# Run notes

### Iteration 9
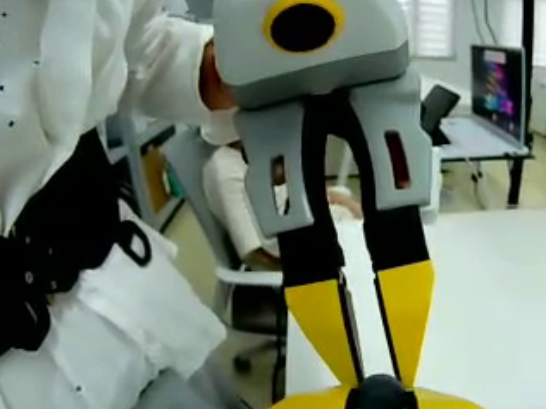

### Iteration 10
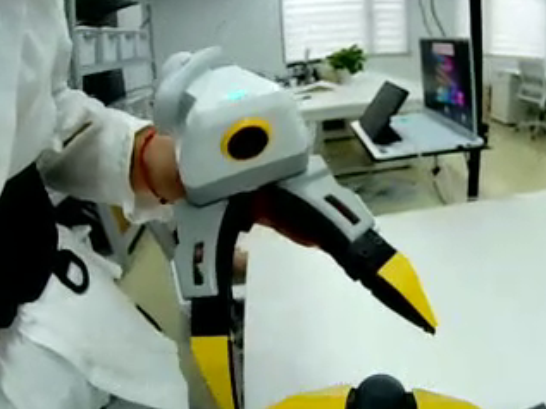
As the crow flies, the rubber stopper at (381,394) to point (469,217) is 643 millimetres.
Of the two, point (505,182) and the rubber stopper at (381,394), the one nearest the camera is the rubber stopper at (381,394).
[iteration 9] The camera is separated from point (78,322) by 175 millimetres.
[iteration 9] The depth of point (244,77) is 134 millimetres.
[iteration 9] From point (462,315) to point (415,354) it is 393 millimetres.
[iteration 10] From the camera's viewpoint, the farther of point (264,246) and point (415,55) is point (415,55).
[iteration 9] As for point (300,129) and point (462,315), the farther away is point (462,315).
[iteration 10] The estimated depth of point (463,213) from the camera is 660 millimetres.
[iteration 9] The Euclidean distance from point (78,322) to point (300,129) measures 156 millimetres.
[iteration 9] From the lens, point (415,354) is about 109 millimetres away.
